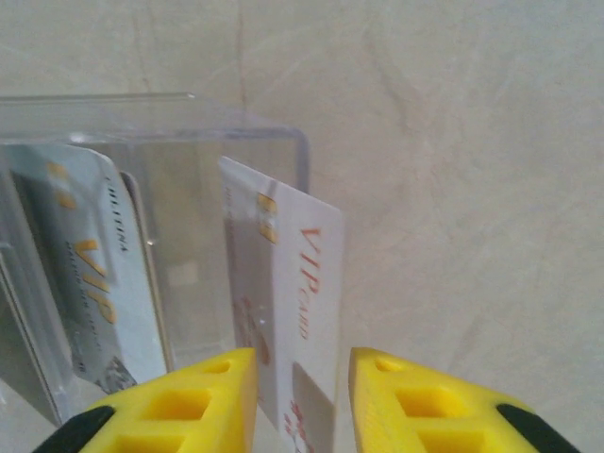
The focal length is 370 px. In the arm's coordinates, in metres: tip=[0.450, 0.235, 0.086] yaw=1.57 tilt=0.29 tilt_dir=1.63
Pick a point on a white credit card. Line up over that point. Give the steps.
White credit card: pixel (284, 233)
Where the gripper would land: (303, 367)
Gap right in the image ≈ -0.001 m
Gap up in the image ≈ 0.033 m
Image right, in the arm's axes = (cos(yaw), sin(yaw)) = (cos(1.57), sin(1.57)) = (0.001, 1.000)
Image up, in the arm's axes = (-sin(yaw), cos(yaw)) = (-1.000, 0.001)
Move = gap right · image right + gap up · image up = -0.001 · (0.001, 1.000) + 0.033 · (-1.000, 0.001) = (-0.033, -0.001) m
New position = tip + move = (0.450, 0.235) + (-0.033, -0.001) = (0.417, 0.234) m
Distance to move = √((-0.033)² + (-0.001)²) = 0.033 m
Lined up already (within 0.02 m)? 0.033 ≥ 0.02, so no
